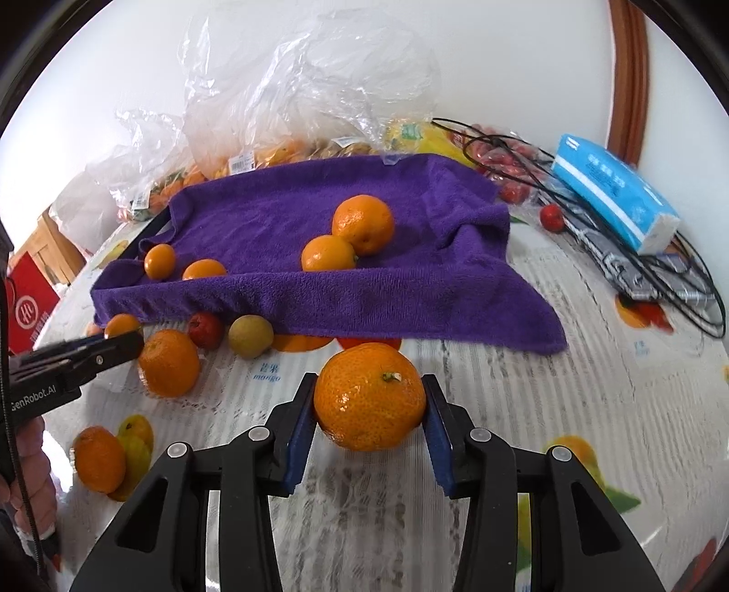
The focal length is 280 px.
* **pixel (377, 533)-to-greenish-brown fruit at pixel (250, 336) depth gap:** 0.055 metres.
* **the red fruit at pixel (206, 328) vs the larger mandarin at pixel (370, 395) nearer camera:** The larger mandarin.
* **nearest to cam (pixel (310, 311)|pixel (189, 219)):** Pixel (310, 311).
* **pixel (506, 119) depth:** 0.356 metres.
* **pixel (166, 211) distance to camera:** 0.267 metres.
